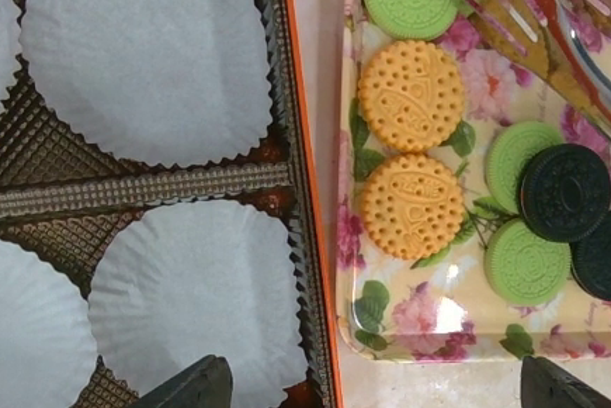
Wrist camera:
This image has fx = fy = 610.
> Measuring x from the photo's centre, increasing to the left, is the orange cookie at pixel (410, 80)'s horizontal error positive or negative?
Negative.
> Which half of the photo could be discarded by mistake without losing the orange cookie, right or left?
Left.
